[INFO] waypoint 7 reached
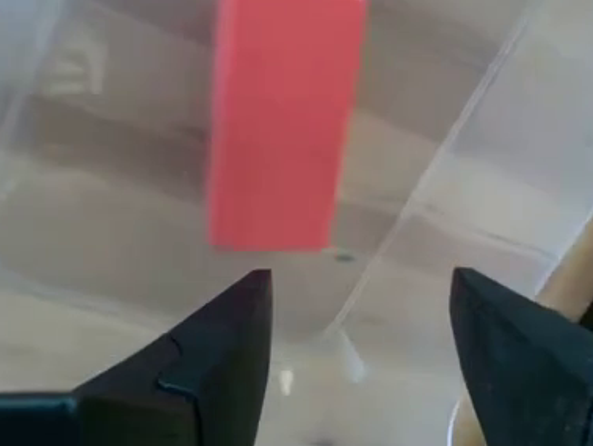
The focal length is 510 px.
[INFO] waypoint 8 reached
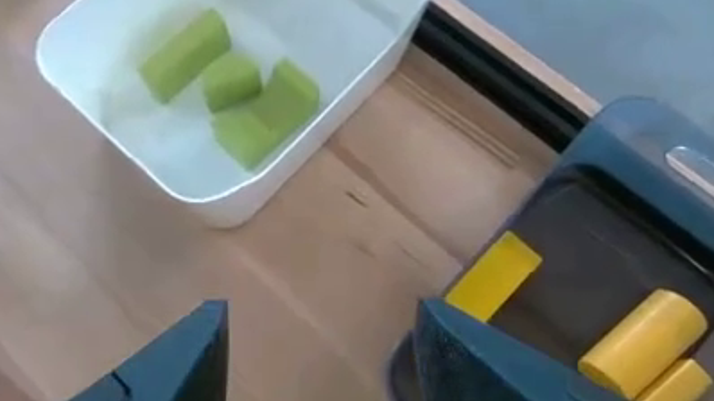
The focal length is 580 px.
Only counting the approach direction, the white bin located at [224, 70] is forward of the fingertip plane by 26.7 cm.
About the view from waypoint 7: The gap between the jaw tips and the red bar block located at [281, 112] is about 4.3 cm.
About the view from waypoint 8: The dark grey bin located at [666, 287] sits 30.8 cm from the gripper's fingertips.
